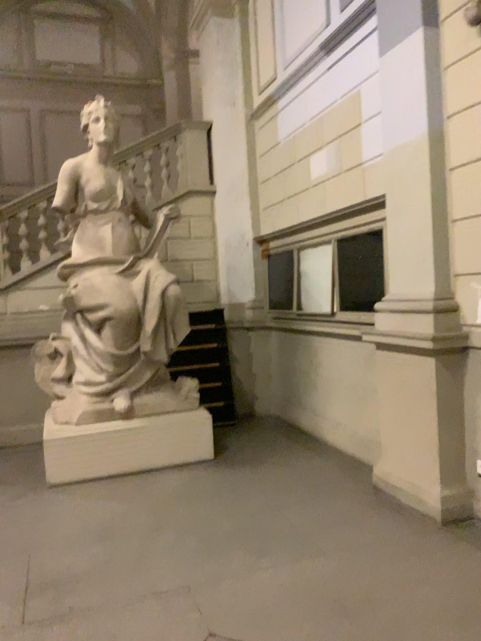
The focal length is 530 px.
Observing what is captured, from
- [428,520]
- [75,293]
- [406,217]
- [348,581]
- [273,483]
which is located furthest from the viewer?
[75,293]

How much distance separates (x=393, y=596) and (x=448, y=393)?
144cm

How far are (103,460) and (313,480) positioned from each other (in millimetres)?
1908

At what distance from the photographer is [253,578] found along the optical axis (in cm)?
302

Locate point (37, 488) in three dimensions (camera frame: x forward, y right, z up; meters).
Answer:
(4.62, -1.75, -1.51)

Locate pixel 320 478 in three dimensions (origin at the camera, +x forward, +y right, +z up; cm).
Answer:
(454, 69, -140)

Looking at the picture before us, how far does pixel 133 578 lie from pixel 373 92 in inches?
162

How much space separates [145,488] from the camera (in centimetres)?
450

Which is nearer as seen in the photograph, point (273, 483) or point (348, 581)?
point (348, 581)

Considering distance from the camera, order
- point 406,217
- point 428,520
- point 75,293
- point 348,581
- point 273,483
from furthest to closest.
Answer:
point 75,293, point 273,483, point 406,217, point 428,520, point 348,581

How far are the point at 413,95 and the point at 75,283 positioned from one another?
10.7 feet

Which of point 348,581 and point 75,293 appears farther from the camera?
point 75,293

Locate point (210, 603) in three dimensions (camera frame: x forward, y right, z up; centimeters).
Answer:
(281, -15, -153)

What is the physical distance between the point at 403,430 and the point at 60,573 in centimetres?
258

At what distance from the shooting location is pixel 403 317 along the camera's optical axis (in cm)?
397

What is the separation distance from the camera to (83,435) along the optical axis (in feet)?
15.8

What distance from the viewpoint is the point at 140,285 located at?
16.2 feet

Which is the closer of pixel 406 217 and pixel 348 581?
pixel 348 581

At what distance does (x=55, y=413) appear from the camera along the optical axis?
4980 millimetres

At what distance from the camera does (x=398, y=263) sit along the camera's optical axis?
4.16 m

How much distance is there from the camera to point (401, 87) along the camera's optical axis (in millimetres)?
4117

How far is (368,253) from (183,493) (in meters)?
2.63

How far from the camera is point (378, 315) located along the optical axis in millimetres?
4191
